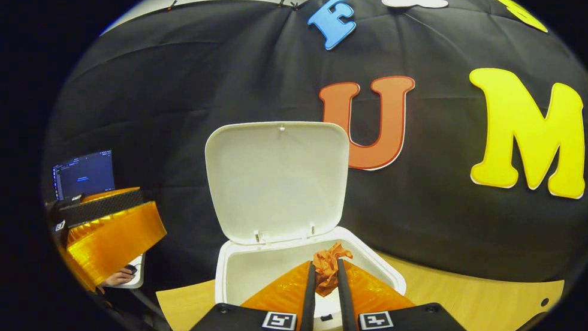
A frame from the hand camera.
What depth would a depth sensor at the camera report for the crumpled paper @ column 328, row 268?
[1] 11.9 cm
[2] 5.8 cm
[1]
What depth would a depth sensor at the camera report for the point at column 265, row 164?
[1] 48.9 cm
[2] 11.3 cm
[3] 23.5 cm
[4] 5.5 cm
[3]
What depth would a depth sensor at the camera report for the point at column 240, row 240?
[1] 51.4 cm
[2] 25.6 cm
[2]
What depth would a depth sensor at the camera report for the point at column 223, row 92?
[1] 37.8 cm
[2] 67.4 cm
[2]
